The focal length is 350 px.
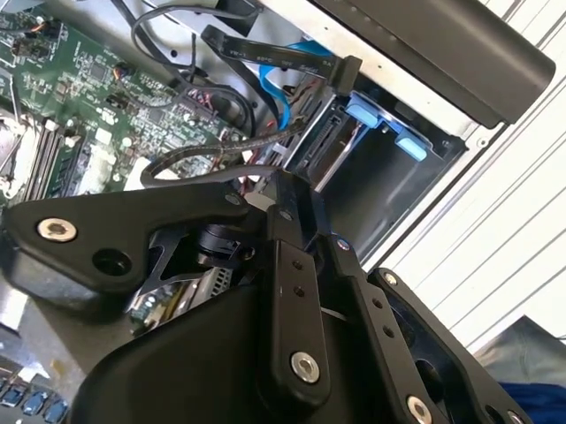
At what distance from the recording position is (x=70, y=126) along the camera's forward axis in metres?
0.322

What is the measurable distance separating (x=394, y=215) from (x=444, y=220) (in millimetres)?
192

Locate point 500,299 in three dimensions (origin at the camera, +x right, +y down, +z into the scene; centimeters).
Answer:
(25.1, 10.2, 39.9)

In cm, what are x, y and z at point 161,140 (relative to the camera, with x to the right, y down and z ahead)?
(-11.3, -6.5, 32.7)

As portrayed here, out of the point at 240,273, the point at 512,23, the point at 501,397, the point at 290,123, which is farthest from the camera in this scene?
the point at 512,23

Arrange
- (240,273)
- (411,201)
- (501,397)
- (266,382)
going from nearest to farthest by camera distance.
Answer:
(266,382), (501,397), (240,273), (411,201)

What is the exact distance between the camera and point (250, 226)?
11.2 cm

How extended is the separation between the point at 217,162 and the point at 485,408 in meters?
0.286

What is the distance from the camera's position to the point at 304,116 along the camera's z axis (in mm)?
203

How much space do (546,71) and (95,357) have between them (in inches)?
7.67

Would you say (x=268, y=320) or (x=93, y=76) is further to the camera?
(x=93, y=76)

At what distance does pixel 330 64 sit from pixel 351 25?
1.04 inches

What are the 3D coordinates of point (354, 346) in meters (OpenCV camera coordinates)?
(0.018, 0.033, 0.086)

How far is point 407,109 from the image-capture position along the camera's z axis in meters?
0.170

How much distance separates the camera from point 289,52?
0.133 m

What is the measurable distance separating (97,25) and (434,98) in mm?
287

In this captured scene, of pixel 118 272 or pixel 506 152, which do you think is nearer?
pixel 118 272

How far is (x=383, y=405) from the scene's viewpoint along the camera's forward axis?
0.068 m

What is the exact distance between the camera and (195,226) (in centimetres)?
9.8

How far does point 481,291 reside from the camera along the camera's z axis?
0.395 meters

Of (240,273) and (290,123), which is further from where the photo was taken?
(290,123)

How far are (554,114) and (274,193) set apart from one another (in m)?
0.302

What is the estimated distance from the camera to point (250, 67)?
0.687 feet
